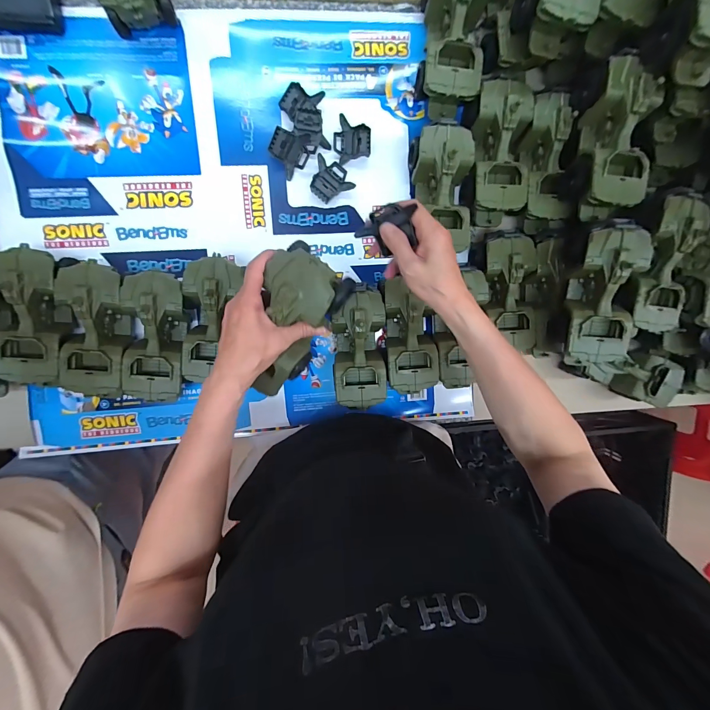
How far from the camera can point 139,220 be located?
477mm

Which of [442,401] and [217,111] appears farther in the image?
[442,401]

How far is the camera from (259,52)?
46.4 cm

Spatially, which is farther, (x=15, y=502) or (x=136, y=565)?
(x=15, y=502)

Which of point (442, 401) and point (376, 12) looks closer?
point (376, 12)

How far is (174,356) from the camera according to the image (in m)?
0.45

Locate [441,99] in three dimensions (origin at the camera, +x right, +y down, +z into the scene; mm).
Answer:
(120, -354, 445)

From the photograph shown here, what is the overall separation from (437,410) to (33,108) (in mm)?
844

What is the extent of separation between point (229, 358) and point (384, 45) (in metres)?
0.52

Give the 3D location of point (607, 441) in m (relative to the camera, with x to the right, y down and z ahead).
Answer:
(0.995, 0.342, 1.264)

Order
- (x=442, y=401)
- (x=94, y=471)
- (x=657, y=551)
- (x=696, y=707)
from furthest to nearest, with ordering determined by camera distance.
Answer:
(x=442, y=401) > (x=94, y=471) > (x=657, y=551) > (x=696, y=707)

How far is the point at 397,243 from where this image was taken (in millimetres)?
329

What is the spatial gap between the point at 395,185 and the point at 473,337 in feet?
1.02

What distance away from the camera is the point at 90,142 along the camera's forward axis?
0.45 m

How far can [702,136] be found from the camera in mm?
474

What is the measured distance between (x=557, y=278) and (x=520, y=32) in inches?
12.73

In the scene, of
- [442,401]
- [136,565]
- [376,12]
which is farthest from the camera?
[442,401]

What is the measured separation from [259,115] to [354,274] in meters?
0.27

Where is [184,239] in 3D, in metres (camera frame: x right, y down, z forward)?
(-0.260, -0.176, 0.490)

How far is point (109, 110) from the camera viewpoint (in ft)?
1.49

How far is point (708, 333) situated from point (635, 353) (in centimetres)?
10.1

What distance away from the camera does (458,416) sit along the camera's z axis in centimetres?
57.0

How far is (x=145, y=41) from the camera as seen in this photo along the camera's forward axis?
0.45m
